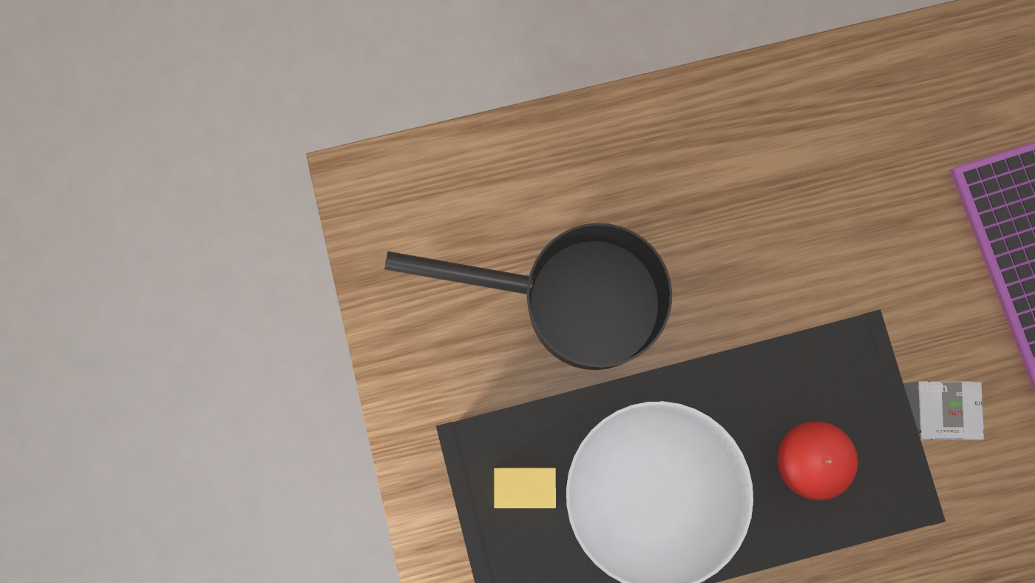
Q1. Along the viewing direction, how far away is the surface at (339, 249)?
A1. 1.37 m

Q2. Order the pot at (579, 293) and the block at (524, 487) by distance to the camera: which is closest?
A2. the block

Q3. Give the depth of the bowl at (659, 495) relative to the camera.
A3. 1.09 m

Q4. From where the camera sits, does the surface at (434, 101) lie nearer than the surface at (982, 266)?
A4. no

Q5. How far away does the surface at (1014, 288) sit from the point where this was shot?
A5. 1.34 m

